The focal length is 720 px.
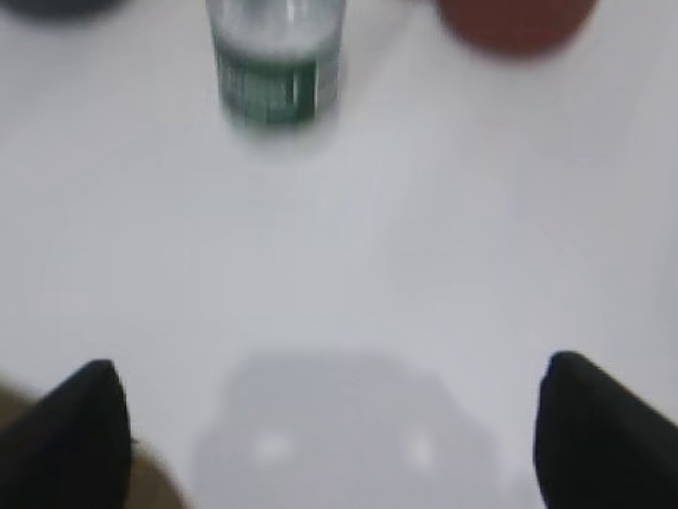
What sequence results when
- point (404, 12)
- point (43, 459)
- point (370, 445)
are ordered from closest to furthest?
point (43, 459), point (370, 445), point (404, 12)

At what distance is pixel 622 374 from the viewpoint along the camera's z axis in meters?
0.313

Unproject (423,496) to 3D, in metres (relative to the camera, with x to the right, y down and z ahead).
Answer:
(0.034, 0.096, 0.286)

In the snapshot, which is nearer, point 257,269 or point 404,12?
point 257,269

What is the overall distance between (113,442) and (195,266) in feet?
0.732

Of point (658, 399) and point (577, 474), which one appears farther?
point (658, 399)

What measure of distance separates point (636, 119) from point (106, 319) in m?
0.284

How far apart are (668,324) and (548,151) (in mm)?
104

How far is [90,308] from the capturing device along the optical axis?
1.052ft

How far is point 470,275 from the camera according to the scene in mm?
334

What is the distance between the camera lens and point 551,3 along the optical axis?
346 millimetres

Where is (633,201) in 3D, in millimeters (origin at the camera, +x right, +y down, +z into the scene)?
(145, -26, 356)

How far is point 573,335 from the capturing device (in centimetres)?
32.1

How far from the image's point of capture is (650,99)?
389 mm

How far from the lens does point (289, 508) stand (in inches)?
11.14

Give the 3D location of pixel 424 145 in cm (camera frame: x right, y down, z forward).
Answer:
(4.4, -5.6, 36.9)

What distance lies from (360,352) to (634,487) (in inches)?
9.04

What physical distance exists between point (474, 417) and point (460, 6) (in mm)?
203

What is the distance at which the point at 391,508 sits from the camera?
284 mm

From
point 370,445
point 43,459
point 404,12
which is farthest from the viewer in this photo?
point 404,12

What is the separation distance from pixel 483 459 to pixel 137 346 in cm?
15.4

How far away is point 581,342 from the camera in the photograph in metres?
0.319

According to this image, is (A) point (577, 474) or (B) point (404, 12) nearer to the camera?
(A) point (577, 474)
